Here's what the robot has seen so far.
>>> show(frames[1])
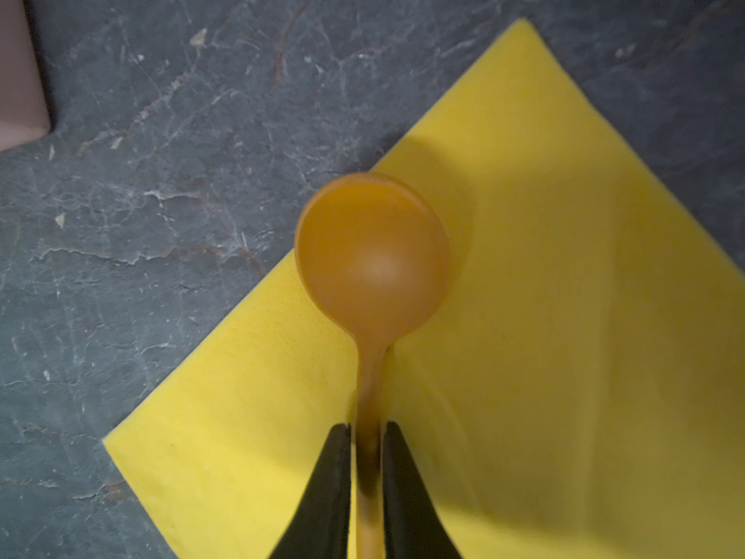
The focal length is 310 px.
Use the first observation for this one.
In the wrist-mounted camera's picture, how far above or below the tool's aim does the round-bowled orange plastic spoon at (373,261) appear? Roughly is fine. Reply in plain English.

Measured in the wrist cam image, the round-bowled orange plastic spoon at (373,261)'s vertical distance from the end effector's aim line is 53mm up.

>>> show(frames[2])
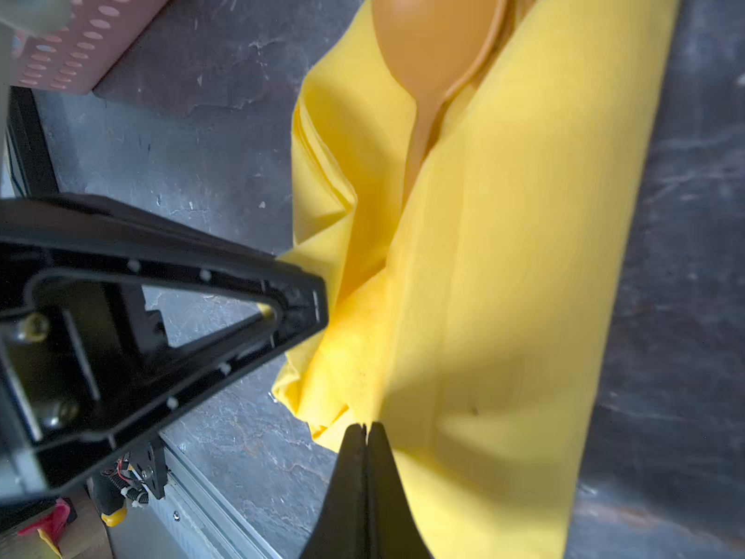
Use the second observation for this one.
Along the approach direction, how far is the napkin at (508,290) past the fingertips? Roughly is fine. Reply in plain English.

The approach-axis offset between the TCP and the napkin at (508,290) is 10mm.

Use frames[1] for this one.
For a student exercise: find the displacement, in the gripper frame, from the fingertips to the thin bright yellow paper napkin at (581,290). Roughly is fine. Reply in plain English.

In gripper coordinates, the offset from the fingertips to the thin bright yellow paper napkin at (581,290) is 56mm to the right, 47mm up and 7mm forward.

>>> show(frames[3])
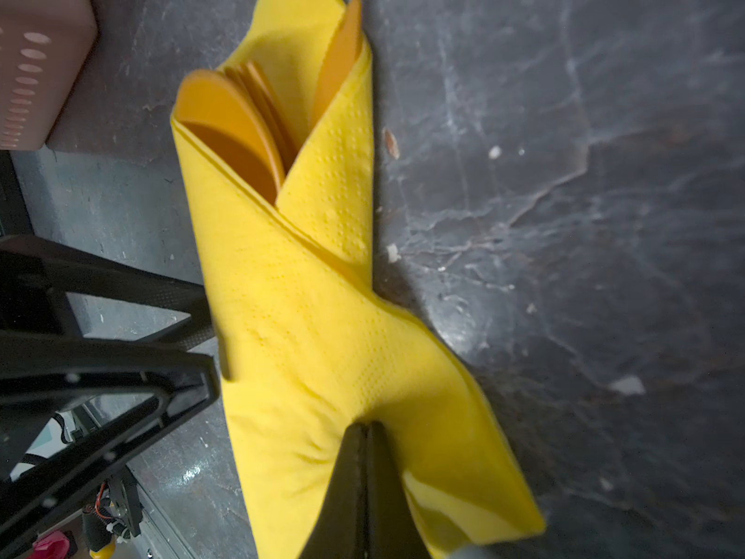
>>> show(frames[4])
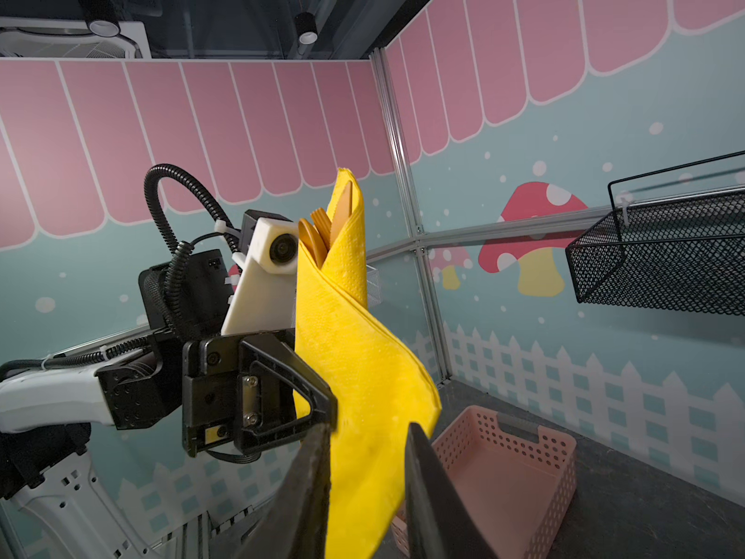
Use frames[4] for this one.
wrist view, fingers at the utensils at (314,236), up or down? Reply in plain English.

As shown by the wrist cam, the gripper reaches the utensils at (314,236) in aim by moving up.

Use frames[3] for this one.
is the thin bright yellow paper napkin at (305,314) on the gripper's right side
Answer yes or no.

No

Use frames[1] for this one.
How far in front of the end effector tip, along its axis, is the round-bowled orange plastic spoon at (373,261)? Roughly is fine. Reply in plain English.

The forward distance from the fingertips along the approach axis to the round-bowled orange plastic spoon at (373,261) is 11mm.

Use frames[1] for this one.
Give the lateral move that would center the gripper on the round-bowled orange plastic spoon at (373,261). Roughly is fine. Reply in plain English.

The TCP must translate sideways to align with the round-bowled orange plastic spoon at (373,261), by 3mm to the right.

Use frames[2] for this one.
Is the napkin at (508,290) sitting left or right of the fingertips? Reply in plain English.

The napkin at (508,290) lies to the gripper's right.

